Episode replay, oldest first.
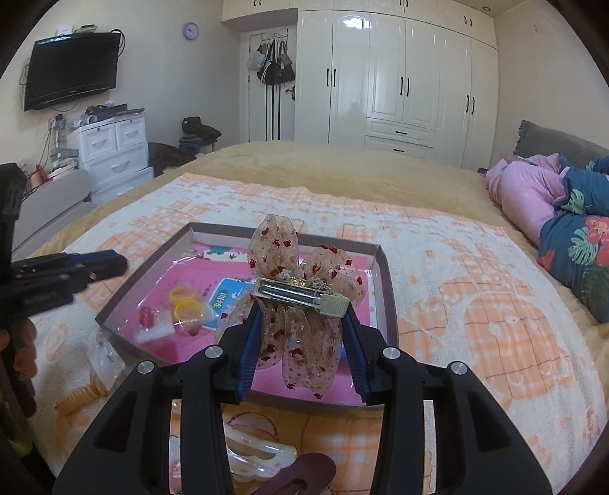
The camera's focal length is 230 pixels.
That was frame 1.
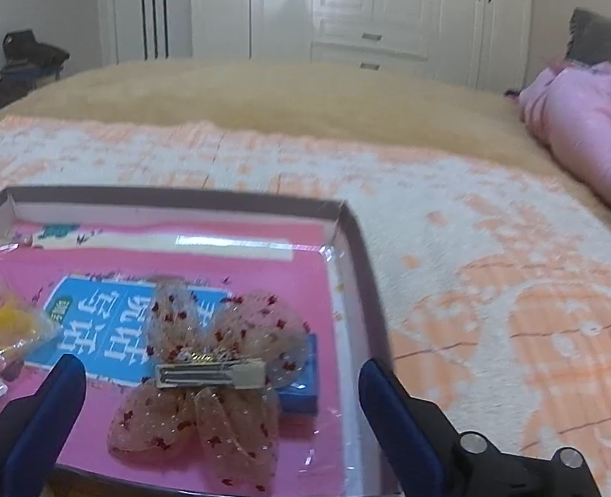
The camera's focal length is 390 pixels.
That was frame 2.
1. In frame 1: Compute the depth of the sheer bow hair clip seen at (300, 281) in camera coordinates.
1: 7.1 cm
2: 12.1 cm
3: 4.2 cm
2
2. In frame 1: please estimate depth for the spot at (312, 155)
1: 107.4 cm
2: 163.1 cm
1
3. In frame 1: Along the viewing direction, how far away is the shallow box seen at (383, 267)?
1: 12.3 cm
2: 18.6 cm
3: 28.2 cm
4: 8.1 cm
3
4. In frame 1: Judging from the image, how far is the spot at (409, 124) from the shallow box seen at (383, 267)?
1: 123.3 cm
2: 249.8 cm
2
